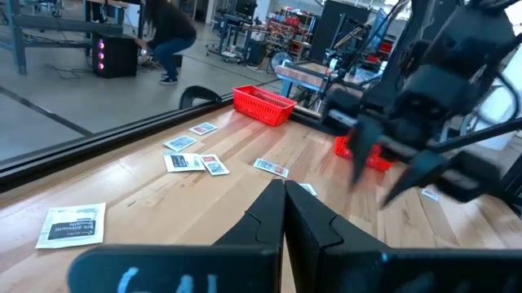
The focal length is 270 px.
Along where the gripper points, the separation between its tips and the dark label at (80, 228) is 119 millimeters.
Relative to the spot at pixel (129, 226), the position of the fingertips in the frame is higher.
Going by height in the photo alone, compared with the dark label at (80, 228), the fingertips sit higher.
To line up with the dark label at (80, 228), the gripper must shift left.
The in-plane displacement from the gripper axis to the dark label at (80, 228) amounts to 192 millimeters left and 107 millimeters down.
